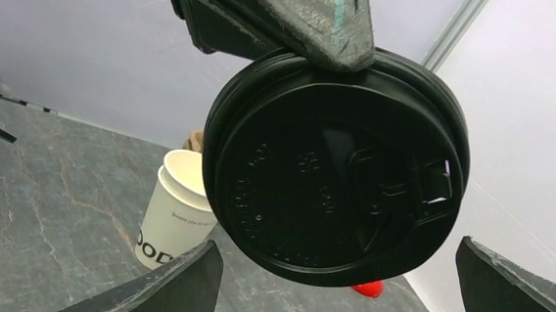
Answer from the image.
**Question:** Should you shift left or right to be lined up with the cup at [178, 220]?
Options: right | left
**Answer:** left

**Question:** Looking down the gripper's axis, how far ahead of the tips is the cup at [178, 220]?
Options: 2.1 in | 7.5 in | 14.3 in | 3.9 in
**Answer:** 7.5 in

